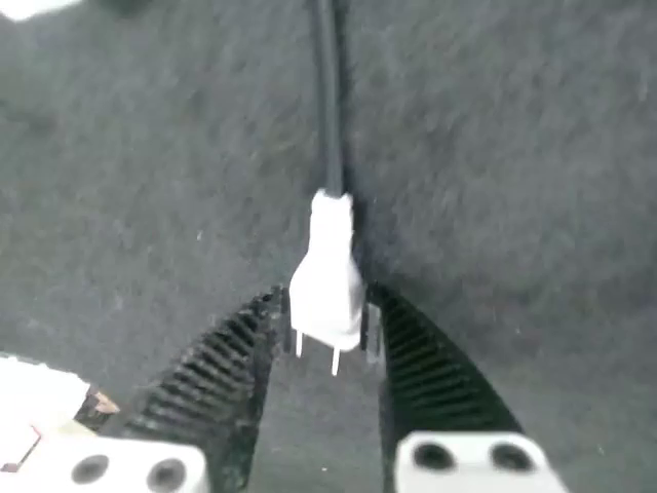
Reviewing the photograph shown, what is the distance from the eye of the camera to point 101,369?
18.6 cm

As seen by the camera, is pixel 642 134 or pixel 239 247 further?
pixel 239 247

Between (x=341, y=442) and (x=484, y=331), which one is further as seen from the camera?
(x=341, y=442)

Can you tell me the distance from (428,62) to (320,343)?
0.302ft

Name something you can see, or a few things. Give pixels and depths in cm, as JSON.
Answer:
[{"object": "white plug", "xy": [327, 292], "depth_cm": 11.8}]

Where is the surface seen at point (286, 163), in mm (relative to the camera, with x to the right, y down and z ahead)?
(-9, -18, 113)

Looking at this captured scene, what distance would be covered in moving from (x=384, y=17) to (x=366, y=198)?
4.1 cm

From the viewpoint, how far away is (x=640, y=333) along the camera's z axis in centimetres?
12.2

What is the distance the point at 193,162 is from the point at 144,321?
2.81 inches

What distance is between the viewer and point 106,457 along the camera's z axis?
0.077 m

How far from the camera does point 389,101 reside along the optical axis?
9.9 centimetres

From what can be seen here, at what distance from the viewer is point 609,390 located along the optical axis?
136mm

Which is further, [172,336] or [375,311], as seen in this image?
[172,336]

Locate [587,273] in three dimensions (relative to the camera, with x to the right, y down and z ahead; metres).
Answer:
(0.065, 0.008, 0.114)

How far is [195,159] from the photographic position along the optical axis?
11.8 centimetres

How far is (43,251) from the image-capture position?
0.151m

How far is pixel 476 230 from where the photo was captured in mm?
113

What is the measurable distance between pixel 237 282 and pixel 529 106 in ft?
0.300
